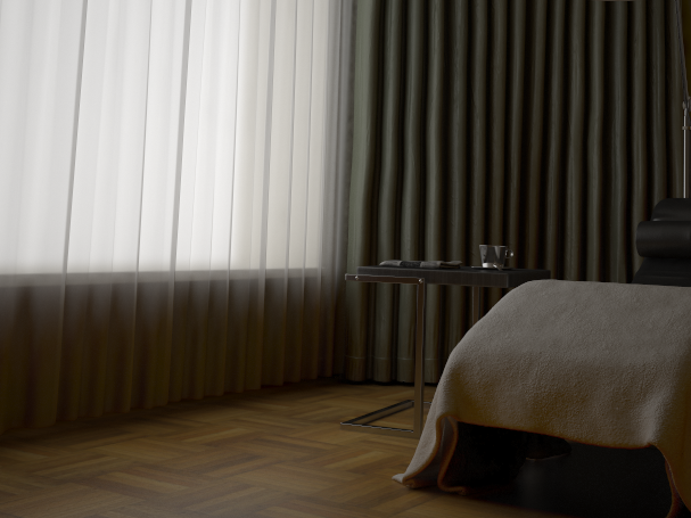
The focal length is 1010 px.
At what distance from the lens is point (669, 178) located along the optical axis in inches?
176

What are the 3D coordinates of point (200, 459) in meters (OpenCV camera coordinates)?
(-0.39, 0.54, 2.86)

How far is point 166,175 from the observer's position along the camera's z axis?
3.40 m

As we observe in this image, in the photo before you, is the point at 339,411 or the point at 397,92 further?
the point at 397,92

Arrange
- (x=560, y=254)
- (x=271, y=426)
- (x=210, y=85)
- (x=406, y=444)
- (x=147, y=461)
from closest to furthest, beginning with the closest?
(x=147, y=461), (x=406, y=444), (x=271, y=426), (x=210, y=85), (x=560, y=254)

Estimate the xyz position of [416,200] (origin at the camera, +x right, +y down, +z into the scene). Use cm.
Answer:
(30, -24, 423)

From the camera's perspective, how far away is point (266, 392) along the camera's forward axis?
159 inches

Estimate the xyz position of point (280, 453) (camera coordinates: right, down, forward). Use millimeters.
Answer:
(-180, 544, 2951)

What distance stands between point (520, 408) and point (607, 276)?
2.25 meters

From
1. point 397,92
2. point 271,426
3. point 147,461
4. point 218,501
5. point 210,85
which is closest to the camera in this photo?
point 218,501

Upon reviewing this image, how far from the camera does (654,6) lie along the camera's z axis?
4.43 metres

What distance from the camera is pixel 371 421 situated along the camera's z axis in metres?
3.46

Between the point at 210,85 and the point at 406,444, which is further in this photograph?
the point at 210,85

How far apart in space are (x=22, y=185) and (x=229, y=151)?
2.93 feet

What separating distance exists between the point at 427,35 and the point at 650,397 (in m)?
2.44

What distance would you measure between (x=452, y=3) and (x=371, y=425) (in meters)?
1.90

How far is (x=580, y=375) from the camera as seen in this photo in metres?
2.32

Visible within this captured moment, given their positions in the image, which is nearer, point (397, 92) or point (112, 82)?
point (112, 82)

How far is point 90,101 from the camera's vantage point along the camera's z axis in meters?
3.15

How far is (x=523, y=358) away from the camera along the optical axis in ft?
7.91

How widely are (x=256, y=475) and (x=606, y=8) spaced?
2827mm

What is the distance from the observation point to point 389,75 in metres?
4.21

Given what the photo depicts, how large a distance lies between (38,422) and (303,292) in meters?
1.27
